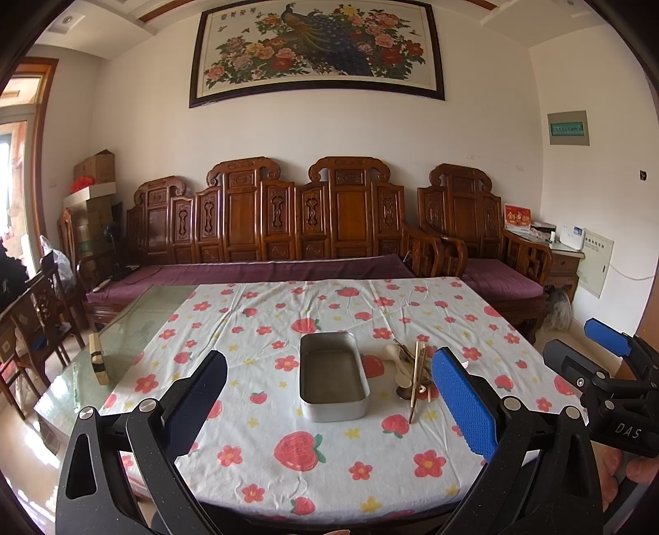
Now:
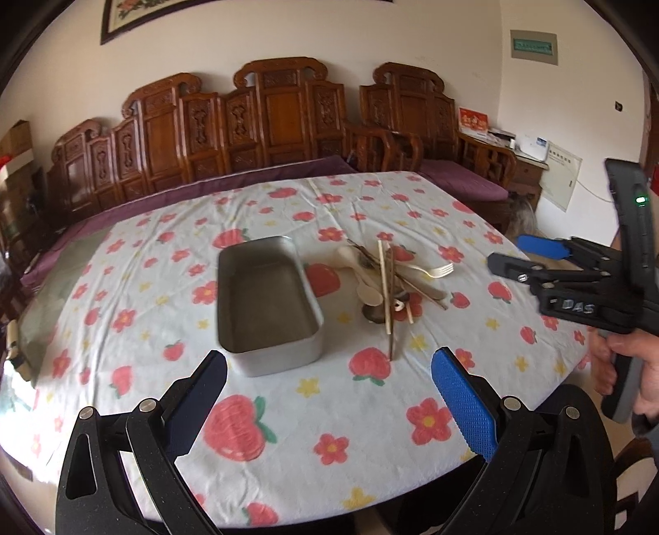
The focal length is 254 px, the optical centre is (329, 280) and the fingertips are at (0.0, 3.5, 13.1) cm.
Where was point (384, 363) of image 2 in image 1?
[405, 425]
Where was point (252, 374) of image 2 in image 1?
[316, 420]
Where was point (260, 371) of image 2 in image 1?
[321, 418]
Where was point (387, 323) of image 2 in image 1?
[412, 400]
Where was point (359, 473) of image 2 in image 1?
[375, 488]
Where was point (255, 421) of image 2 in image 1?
[314, 448]
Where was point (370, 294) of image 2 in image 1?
[403, 380]
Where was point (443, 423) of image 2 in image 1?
[438, 466]
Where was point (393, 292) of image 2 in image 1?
[420, 380]
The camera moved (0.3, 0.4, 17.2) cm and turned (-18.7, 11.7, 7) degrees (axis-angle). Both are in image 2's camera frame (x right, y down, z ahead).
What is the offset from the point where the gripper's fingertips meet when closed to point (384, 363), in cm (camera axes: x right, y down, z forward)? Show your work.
Same point in image 1: (405, 425)
Lens distortion: too large to triangulate
Depth ≈ 29.0 cm
Right of the camera ≈ 6.7 cm
Down from the camera ≈ 10.0 cm
Offset = (right, down, depth) - fingertips = (6.7, 10.0, 29.0) - (0.0, 3.5, 13.1) = (6.7, 6.5, 15.9) cm
Between the fingers? no
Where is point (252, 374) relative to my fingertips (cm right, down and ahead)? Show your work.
Same point in image 1: (316, 420)
Lens distortion: too large to triangulate
Depth ≈ 26.9 cm
Right of the camera ≈ -8.9 cm
Down from the camera ≈ 10.8 cm
Offset = (right, down, depth) - fingertips = (-8.9, 10.8, 26.9) - (0.0, 3.5, 13.1) = (-8.9, 7.3, 13.8) cm
Between the fingers? no
